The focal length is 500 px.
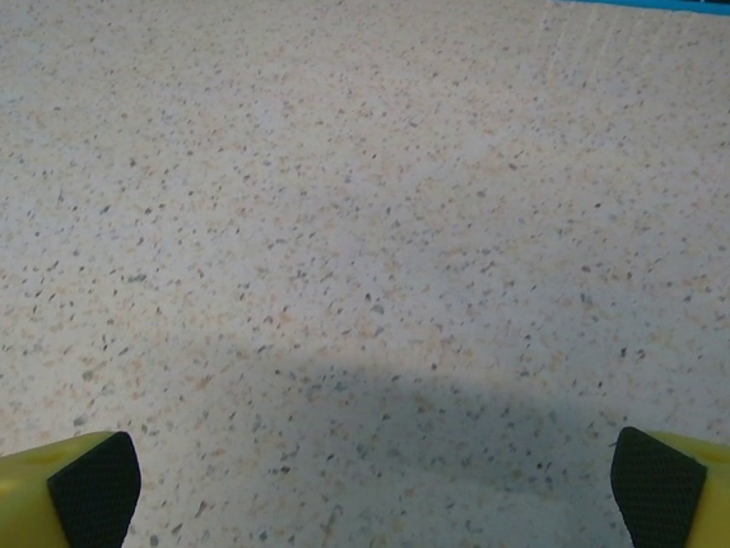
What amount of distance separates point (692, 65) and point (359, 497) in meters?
0.319

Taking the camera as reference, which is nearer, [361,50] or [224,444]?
[224,444]

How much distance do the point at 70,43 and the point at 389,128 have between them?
217mm

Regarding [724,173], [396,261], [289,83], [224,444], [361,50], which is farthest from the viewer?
[361,50]

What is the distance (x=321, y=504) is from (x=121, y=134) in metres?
0.214

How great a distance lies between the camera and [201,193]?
9.36 inches

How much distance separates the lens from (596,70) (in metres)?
0.298

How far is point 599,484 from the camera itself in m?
0.160

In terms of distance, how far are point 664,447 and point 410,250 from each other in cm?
14.6

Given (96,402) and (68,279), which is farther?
(68,279)

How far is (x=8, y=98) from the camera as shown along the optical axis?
28.1cm

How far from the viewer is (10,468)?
75mm

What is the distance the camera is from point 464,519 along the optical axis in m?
0.155

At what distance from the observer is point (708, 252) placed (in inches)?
8.51

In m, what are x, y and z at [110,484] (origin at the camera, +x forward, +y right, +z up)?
(0.086, -0.044, -0.036)

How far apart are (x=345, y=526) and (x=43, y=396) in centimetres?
11.7

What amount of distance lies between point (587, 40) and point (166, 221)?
28.2 centimetres

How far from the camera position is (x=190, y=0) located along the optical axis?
348 millimetres

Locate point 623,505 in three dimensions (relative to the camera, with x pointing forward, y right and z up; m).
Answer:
(0.091, 0.048, -0.043)

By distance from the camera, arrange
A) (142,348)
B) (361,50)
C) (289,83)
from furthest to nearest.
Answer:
1. (361,50)
2. (289,83)
3. (142,348)

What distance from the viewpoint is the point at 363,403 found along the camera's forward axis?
177mm

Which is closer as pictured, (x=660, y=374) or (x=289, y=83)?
(x=660, y=374)

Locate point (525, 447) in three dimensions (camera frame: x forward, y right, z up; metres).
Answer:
(0.167, 0.054, -0.059)
